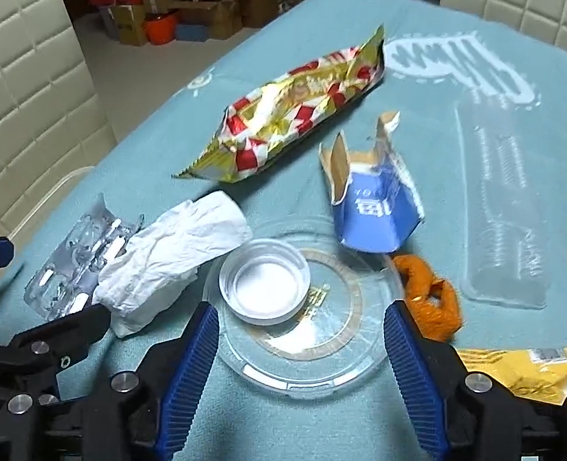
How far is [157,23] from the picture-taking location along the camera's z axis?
1.92m

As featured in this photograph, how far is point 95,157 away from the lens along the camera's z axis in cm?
59.3

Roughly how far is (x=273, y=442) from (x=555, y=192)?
0.749 feet

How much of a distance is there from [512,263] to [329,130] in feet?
0.47

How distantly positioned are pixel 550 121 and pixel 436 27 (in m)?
0.18

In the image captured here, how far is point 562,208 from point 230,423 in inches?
9.11

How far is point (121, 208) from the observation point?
0.21 meters

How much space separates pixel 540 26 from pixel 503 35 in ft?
0.55

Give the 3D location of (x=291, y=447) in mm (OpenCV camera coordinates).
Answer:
(3, 88, 133)

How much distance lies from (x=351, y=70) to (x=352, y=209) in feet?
0.43

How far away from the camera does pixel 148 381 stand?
7.7cm

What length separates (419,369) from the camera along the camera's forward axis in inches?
3.17

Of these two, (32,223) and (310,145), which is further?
(32,223)

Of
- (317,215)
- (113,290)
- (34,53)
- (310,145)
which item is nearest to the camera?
(113,290)

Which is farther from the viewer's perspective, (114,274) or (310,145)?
(310,145)

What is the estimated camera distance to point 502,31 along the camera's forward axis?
36.0 centimetres

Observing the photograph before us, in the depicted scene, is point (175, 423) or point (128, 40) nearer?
point (175, 423)

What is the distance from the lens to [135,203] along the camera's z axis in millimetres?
215

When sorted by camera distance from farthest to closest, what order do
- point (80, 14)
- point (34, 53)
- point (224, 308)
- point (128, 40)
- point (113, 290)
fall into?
point (80, 14), point (128, 40), point (34, 53), point (224, 308), point (113, 290)

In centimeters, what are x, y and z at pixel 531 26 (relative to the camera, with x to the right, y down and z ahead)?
(38.3, -31.8, 42.0)

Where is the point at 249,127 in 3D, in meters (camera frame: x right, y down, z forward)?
(-0.022, -0.063, 0.223)

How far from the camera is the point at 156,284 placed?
148mm

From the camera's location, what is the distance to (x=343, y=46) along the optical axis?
0.32 metres
